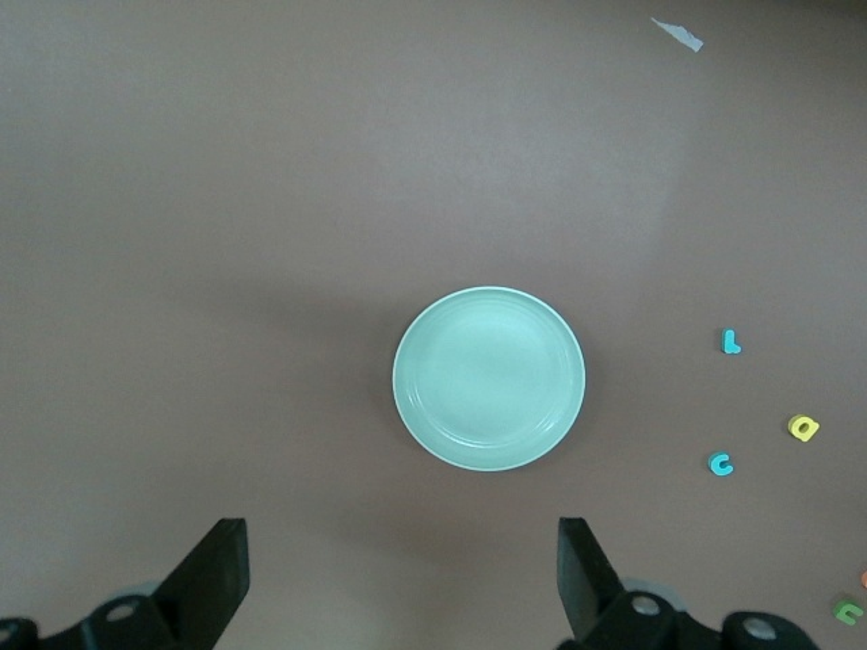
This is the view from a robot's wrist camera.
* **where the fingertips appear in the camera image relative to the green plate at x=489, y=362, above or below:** Below
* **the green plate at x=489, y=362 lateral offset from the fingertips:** Right: 65 millimeters
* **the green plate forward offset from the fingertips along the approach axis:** 395 millimeters
